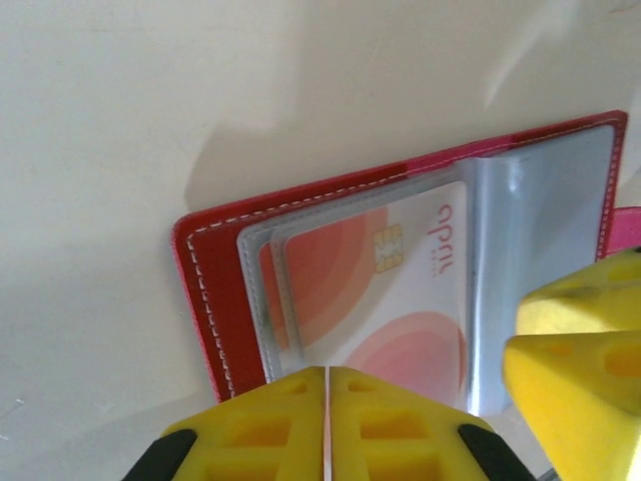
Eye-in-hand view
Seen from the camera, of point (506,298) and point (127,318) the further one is point (506,298).
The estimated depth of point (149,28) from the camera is seven centimetres.
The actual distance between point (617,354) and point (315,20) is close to nine centimetres.
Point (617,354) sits eight centimetres from the camera.
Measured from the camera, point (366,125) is nine centimetres away.
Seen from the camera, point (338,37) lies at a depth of eight centimetres.
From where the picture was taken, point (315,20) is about eight centimetres away.
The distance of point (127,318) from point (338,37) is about seven centimetres.
